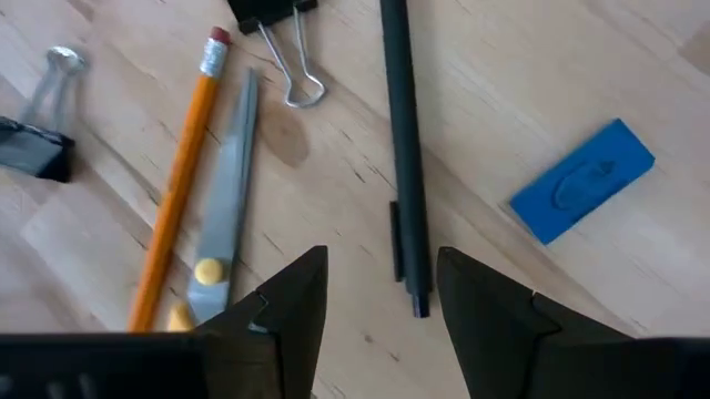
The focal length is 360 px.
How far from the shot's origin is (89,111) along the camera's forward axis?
0.148 meters

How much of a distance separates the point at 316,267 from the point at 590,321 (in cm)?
5.7

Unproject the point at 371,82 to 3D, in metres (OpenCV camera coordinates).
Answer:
(0.005, -0.045, 0.135)

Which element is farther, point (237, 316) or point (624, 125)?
point (624, 125)

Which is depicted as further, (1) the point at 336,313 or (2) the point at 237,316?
(1) the point at 336,313

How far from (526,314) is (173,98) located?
14.5 centimetres

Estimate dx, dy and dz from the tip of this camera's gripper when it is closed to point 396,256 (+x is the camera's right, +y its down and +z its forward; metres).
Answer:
(0.004, 0.000, 0.021)

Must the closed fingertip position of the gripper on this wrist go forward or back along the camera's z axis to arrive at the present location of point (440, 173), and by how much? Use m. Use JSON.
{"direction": "forward", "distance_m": 0.021}

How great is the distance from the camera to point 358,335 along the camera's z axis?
0.133 metres

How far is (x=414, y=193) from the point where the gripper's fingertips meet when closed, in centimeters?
3.0

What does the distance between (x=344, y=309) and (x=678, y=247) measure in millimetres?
118

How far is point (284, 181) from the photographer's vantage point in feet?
0.452

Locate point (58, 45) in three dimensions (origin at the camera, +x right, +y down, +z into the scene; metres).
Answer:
(-0.127, -0.067, 0.151)

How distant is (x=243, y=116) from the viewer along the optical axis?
0.139 m

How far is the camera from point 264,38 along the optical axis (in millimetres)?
140

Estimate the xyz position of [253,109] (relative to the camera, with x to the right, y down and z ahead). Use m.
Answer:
(-0.040, -0.036, 0.139)

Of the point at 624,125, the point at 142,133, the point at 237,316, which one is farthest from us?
the point at 142,133

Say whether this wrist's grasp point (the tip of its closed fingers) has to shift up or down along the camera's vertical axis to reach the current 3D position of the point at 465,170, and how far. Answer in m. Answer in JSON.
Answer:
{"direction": "up", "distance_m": 0.031}

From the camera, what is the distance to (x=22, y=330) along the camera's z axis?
0.489 feet

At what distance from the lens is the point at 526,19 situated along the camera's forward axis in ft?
0.422

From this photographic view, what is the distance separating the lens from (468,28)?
0.430ft

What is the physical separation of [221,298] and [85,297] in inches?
2.39

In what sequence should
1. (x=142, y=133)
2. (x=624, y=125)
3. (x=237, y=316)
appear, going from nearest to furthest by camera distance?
(x=237, y=316) → (x=624, y=125) → (x=142, y=133)

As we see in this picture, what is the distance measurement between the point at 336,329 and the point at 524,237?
2.99 inches

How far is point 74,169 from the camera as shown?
0.148 meters

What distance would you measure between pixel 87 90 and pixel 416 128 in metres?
0.137
